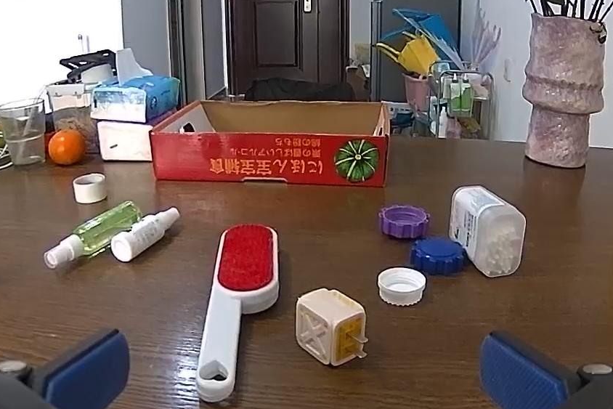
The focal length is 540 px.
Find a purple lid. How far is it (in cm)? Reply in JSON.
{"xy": [404, 221], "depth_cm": 57.8}
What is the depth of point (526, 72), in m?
0.802
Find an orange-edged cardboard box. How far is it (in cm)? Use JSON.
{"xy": [298, 143], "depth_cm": 70.2}
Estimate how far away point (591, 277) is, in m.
0.480
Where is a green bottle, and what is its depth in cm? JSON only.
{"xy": [93, 235], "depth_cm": 52.9}
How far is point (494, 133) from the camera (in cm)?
227.2
